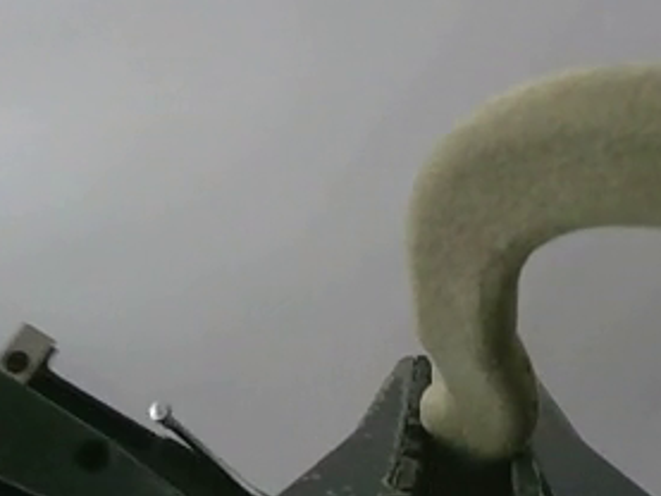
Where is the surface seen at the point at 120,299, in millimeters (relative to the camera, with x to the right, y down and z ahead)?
(-139, 35, 662)

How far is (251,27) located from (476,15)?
133 millimetres

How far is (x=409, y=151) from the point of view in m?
0.561

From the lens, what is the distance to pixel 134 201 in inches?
24.76

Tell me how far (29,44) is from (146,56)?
0.075m

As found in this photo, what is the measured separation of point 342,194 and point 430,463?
47.0 centimetres

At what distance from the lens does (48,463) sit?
0.220m

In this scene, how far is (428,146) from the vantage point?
55.7 cm

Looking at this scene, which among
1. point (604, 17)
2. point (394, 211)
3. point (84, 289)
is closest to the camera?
point (604, 17)

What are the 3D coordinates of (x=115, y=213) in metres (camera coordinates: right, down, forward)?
(-0.137, -0.022, 0.636)

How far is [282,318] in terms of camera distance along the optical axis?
2.079 ft

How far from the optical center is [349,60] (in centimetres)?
55.0

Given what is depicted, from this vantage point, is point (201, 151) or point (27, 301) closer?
point (201, 151)

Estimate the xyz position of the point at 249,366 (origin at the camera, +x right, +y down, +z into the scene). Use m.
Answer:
(-0.053, 0.081, 0.656)

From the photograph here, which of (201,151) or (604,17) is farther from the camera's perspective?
(201,151)

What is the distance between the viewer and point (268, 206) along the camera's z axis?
604mm

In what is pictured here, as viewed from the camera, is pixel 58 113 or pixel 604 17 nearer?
pixel 604 17

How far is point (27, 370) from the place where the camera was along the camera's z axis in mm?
254

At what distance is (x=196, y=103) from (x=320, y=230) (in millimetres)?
107

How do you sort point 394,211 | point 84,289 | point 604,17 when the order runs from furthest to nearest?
point 84,289, point 394,211, point 604,17

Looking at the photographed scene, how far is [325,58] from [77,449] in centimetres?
37.0

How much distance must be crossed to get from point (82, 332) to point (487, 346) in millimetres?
607

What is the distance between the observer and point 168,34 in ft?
1.890
